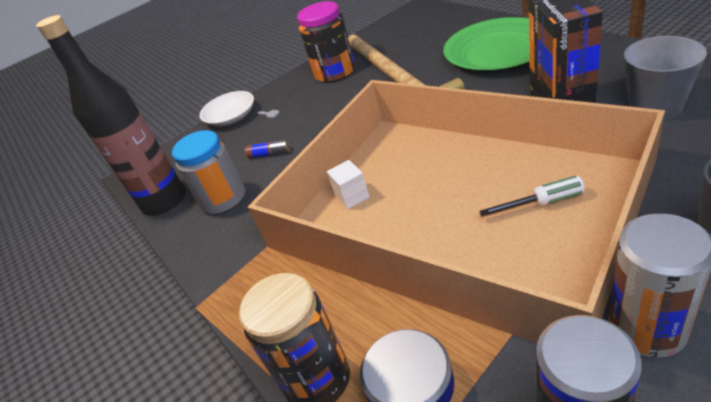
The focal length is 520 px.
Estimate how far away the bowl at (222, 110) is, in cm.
96.3
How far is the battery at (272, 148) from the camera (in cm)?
89.5
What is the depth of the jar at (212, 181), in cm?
74.6
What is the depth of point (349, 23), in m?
3.157
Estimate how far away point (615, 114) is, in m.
0.619
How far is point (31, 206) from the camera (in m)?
2.433
